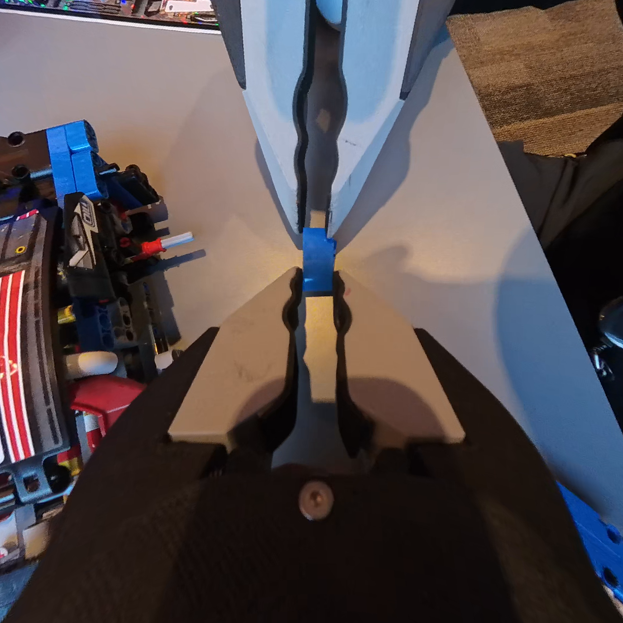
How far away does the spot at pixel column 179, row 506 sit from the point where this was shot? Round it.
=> 2 in
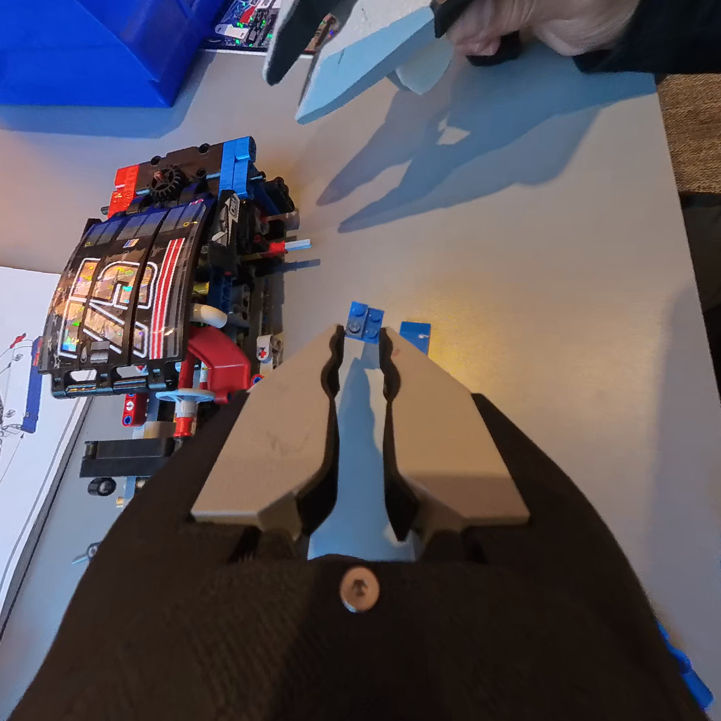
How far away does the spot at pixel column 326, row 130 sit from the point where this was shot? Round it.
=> 9 in
